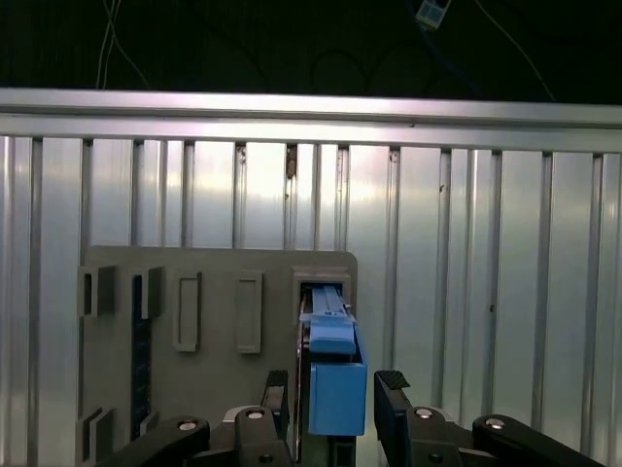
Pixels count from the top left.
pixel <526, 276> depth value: 30.2 centimeters
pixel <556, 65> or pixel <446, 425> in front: pixel <446, 425>
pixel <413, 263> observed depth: 30.2 centimeters
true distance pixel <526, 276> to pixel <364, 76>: 95.2 centimeters
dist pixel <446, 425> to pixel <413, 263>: 19.8 centimeters
